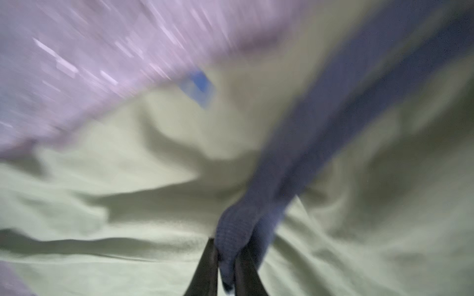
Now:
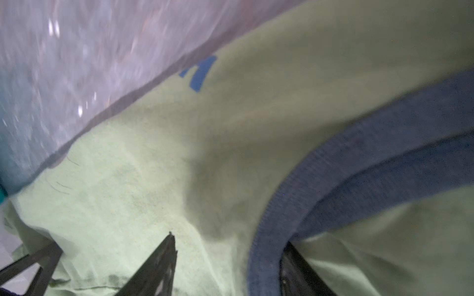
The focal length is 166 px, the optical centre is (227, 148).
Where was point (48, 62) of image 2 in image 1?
out of view
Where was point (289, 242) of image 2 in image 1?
moved
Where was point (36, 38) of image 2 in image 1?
out of view
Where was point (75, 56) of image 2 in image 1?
out of view
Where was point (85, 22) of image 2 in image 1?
out of view
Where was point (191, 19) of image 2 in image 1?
out of view
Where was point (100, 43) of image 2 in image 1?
out of view
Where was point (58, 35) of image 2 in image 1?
out of view
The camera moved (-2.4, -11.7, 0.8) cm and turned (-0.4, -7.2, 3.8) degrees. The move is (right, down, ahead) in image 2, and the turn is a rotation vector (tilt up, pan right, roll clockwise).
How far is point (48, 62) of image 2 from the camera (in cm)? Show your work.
Match in image 1: out of view, so can't triangulate
Depth by eye ≈ 12.6 cm
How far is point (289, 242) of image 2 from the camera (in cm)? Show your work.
Match in image 1: it moved, so can't triangulate
Depth by eye ≈ 8.0 cm
